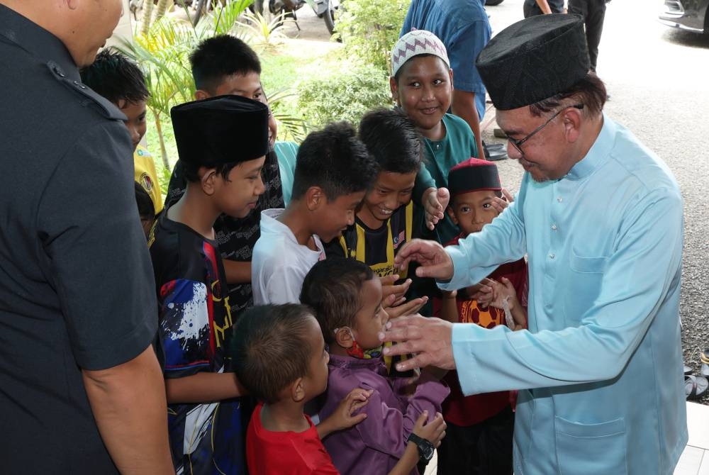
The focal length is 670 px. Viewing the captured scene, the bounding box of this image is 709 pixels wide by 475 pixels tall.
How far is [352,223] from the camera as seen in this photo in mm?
2627

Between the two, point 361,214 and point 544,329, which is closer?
point 544,329

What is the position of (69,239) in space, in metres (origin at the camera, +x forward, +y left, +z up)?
(1.21, 0.51, 0.00)

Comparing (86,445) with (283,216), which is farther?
(283,216)

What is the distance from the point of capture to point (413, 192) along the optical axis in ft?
10.4

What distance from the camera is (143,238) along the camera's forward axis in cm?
135

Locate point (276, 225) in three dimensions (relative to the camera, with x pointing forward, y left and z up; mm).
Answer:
(2443, 285, 45)

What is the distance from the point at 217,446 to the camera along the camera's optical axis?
221cm

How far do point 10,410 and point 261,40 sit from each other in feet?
25.1

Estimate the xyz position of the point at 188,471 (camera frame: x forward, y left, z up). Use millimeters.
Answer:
(2092, 516, -730)

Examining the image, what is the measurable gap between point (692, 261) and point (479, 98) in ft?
7.33

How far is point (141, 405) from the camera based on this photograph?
53.9 inches

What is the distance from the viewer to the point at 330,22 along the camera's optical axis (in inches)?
519

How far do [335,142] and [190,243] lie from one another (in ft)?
2.78

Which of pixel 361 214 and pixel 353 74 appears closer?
pixel 361 214

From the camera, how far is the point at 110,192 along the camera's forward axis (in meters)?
1.24

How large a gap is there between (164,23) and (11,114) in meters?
5.22

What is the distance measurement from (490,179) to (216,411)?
1.61 metres

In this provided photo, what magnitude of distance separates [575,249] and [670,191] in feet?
0.99

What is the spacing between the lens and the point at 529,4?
8461 mm

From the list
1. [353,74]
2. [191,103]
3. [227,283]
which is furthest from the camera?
[353,74]

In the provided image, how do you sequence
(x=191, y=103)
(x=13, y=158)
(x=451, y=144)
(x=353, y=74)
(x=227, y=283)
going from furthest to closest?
(x=353, y=74)
(x=451, y=144)
(x=227, y=283)
(x=191, y=103)
(x=13, y=158)

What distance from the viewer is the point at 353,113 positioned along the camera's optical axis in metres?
6.32
